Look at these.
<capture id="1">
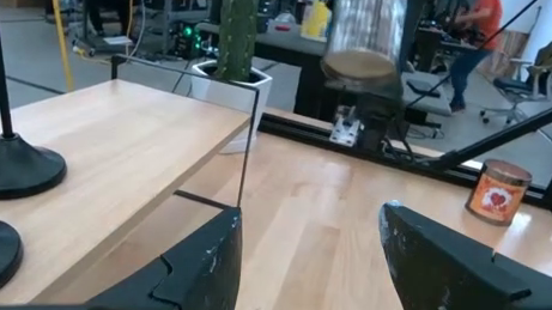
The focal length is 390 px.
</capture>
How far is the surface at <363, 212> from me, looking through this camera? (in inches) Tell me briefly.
Roughly 24.0 inches.
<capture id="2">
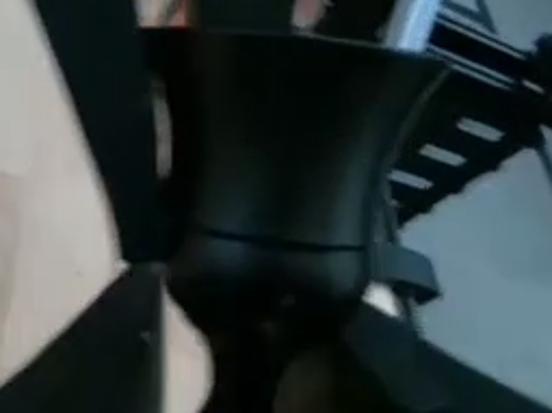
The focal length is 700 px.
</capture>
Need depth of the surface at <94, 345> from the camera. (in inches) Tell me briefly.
Depth: 2.9 inches.
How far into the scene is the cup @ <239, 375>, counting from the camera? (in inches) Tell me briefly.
About 3.4 inches from the camera.
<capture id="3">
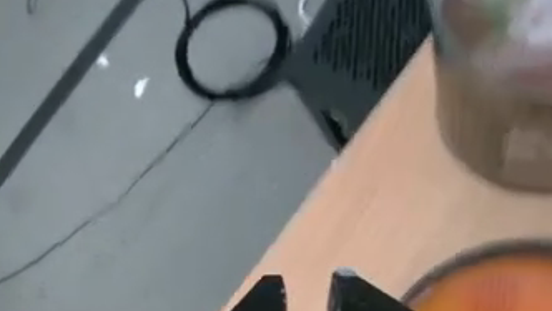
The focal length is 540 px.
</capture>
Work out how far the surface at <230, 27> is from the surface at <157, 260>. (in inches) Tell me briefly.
About 24.1 inches apart.
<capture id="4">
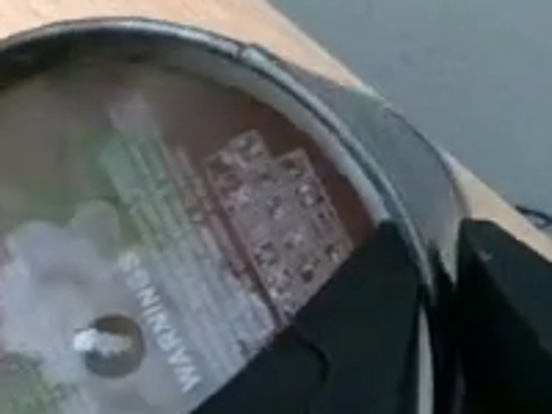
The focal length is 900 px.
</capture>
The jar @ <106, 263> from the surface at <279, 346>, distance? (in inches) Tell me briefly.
Approximately 1.7 inches.
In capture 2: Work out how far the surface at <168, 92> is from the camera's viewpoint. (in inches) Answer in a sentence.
That's 2.9 inches.
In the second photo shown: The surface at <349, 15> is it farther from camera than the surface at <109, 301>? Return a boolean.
True
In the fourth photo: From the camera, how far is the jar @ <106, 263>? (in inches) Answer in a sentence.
The camera is 4.4 inches from the jar @ <106, 263>.
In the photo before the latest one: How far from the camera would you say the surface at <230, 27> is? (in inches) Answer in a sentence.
I'd estimate 54.8 inches.
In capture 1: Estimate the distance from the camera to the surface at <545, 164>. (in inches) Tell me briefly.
Depth: 134.6 inches.
